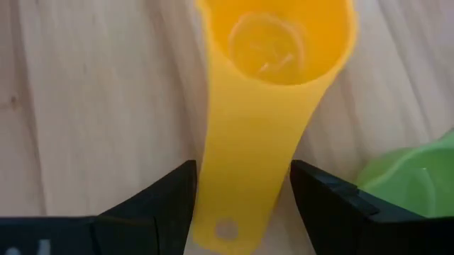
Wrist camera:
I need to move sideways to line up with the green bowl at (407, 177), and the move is 6.8 cm to the right.
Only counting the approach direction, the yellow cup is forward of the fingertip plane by 2.0 cm.
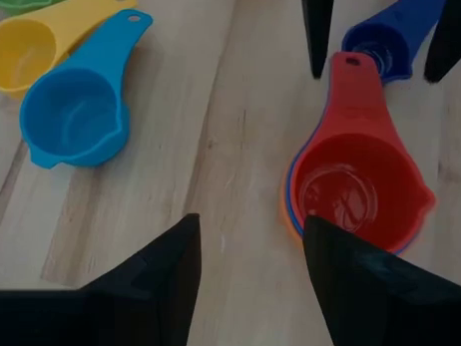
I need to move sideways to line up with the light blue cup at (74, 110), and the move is 13.7 cm to the left.
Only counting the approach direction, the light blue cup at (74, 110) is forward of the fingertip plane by 16.9 cm.
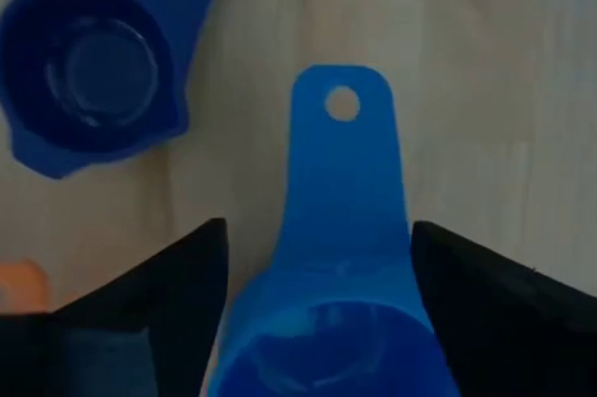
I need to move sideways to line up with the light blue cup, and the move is 0.5 cm to the right.
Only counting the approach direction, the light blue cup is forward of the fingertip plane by 3.5 cm.
